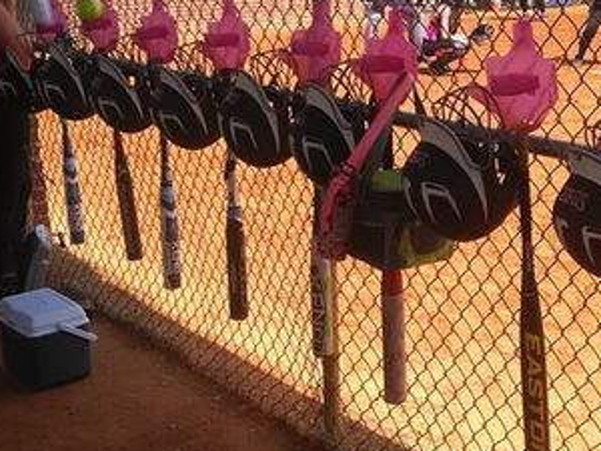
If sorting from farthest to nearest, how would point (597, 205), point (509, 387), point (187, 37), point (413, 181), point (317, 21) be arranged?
point (187, 37), point (509, 387), point (317, 21), point (413, 181), point (597, 205)

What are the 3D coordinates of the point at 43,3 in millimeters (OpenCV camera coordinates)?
(-1038, -910, 4669)

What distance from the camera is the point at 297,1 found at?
3873mm

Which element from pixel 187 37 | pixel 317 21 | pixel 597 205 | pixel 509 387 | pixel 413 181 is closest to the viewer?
pixel 597 205

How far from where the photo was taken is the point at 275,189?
7.63 meters

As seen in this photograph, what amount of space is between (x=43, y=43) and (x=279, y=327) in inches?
59.0

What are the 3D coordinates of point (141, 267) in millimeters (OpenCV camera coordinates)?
(-758, 201, 5510)

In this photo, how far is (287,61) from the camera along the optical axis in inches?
122

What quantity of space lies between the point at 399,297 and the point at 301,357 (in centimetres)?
161

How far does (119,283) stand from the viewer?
540 cm

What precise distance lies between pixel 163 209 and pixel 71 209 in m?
0.97

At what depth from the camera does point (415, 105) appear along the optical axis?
278cm

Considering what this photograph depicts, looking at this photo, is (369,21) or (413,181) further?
(369,21)

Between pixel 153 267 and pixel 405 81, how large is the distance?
10.3 ft

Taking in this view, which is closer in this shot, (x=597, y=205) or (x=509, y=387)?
(x=597, y=205)

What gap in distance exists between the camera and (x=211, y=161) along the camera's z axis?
854 centimetres

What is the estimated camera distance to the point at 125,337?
4827 millimetres

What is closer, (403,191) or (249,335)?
(403,191)

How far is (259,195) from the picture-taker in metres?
7.48

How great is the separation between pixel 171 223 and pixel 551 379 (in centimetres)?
150

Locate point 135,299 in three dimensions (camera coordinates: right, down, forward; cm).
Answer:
(-74, 33, 516)

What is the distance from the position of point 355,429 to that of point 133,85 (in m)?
1.37

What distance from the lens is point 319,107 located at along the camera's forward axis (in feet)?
9.24
